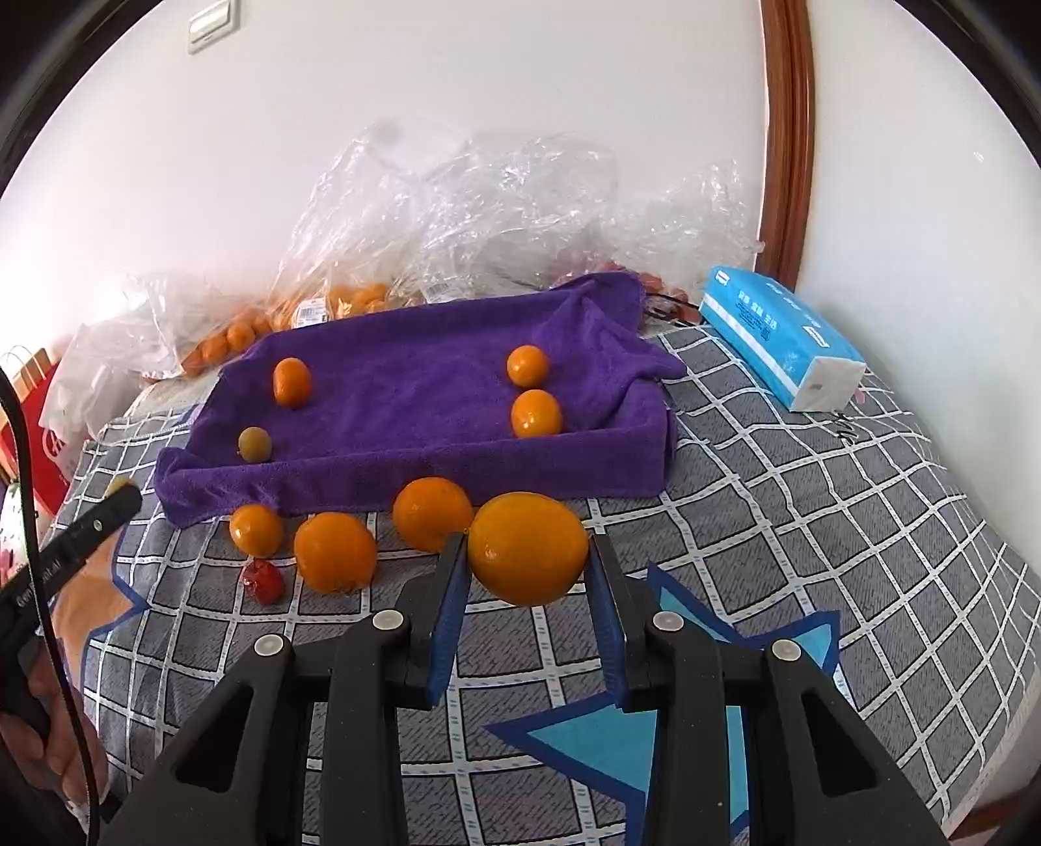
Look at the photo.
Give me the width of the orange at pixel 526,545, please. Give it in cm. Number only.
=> 3.1
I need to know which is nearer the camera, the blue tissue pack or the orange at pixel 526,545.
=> orange
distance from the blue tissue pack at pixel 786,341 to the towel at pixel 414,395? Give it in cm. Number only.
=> 28.9
